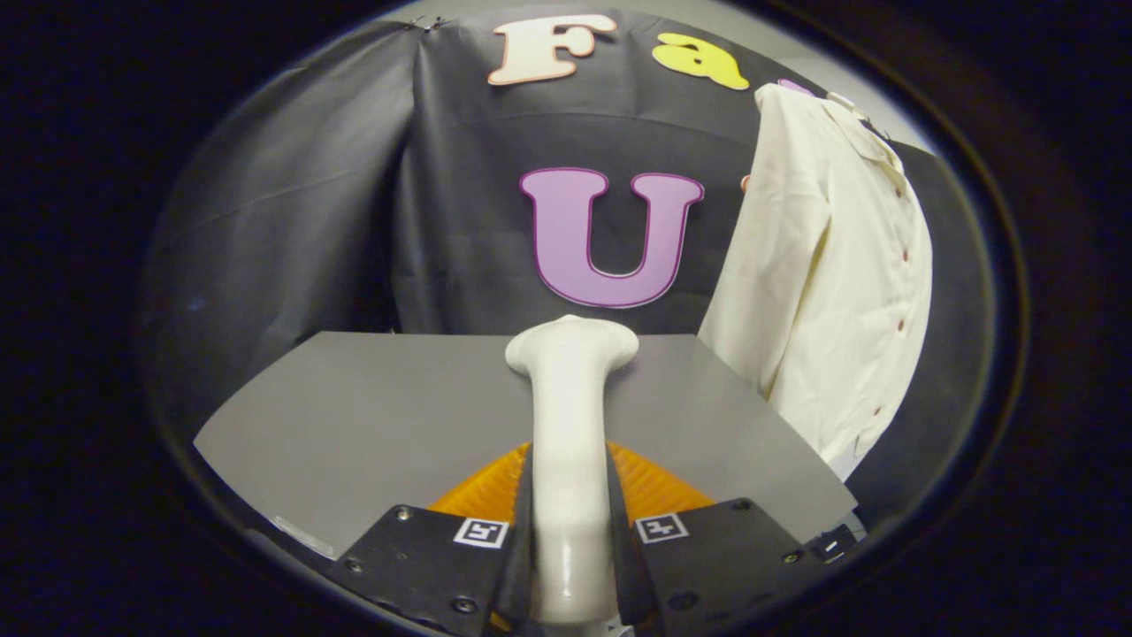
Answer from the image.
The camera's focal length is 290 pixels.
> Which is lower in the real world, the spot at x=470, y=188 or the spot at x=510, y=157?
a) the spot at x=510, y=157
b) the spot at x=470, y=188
b) the spot at x=470, y=188
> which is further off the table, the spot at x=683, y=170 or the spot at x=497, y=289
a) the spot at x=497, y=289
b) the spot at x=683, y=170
b) the spot at x=683, y=170
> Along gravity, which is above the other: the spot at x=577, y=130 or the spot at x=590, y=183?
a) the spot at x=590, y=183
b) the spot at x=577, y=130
b) the spot at x=577, y=130
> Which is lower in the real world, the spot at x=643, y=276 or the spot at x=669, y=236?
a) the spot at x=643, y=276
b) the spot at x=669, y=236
a) the spot at x=643, y=276
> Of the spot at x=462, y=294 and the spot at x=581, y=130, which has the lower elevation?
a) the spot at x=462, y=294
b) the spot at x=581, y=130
a) the spot at x=462, y=294
